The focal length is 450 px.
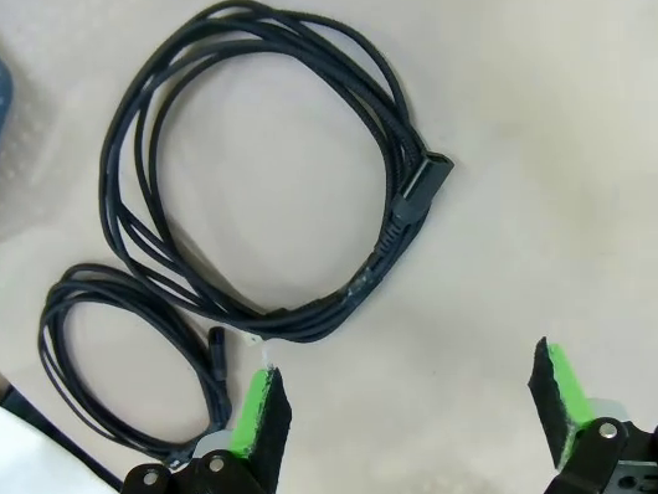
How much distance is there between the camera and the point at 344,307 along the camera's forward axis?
0.234 metres

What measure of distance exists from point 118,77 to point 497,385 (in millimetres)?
285

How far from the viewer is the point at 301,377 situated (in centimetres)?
27.8

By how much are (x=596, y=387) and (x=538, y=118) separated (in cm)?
17.2

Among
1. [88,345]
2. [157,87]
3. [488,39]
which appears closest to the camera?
[488,39]

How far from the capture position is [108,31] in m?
0.211

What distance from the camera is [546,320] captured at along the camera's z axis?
0.229 m

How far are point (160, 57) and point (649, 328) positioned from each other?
0.304 metres

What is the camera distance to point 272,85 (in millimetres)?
209

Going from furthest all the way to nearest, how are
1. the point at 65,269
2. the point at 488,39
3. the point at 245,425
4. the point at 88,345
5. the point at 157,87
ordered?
the point at 88,345, the point at 65,269, the point at 157,87, the point at 488,39, the point at 245,425

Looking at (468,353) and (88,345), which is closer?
(468,353)

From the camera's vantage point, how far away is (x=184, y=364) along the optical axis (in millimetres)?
293

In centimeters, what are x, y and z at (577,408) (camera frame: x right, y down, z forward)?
(6.3, 4.1, 9.7)

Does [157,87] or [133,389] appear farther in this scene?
[133,389]

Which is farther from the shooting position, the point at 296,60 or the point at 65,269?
the point at 65,269

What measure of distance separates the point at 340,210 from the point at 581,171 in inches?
4.85

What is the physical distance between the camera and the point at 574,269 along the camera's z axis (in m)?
0.214

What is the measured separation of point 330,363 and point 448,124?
0.507 ft

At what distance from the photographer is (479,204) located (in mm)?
212

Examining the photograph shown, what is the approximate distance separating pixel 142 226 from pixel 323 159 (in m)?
0.104

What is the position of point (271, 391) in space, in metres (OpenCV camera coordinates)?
(-0.018, 0.043, 0.130)

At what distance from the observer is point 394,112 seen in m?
0.198

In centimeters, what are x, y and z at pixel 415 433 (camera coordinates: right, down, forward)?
(5.7, 12.4, 27.9)
